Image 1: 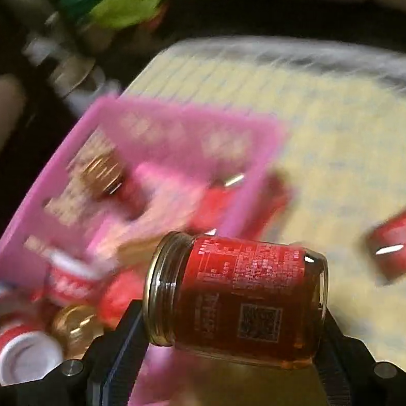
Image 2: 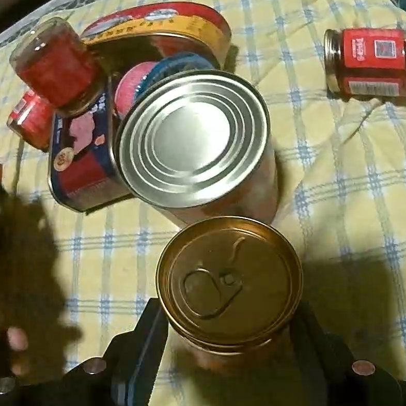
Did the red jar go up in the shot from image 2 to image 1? no
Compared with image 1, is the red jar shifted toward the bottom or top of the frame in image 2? top
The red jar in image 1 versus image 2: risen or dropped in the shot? dropped
